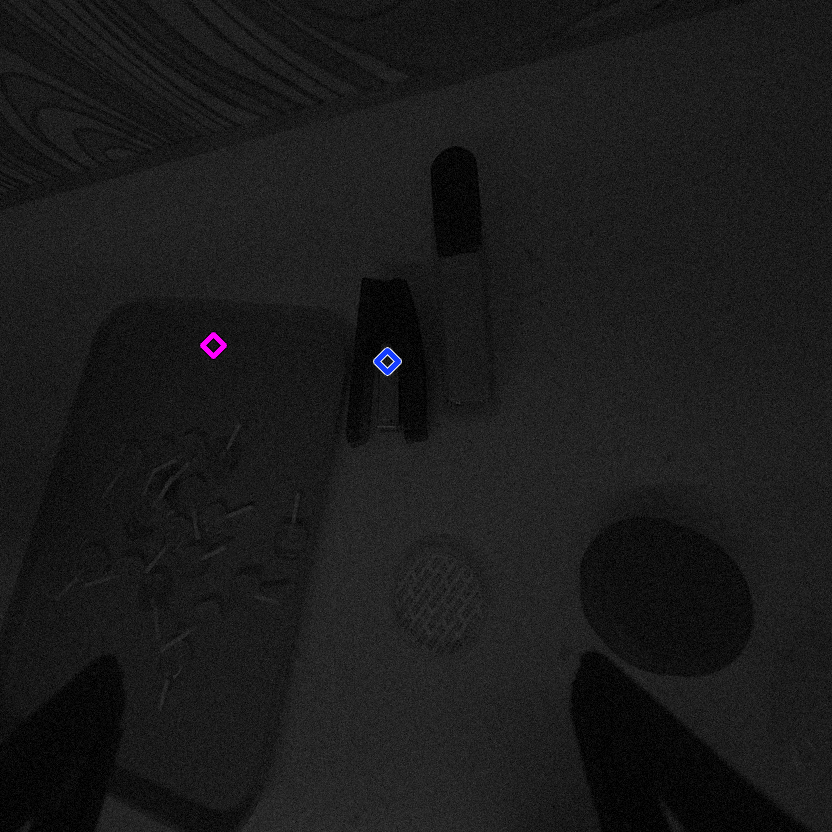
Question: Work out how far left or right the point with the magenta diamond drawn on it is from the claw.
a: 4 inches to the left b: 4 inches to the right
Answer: a

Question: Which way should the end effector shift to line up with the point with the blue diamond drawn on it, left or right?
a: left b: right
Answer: b

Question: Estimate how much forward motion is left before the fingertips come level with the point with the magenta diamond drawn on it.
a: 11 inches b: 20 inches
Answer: a

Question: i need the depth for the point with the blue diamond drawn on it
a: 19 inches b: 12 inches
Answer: b

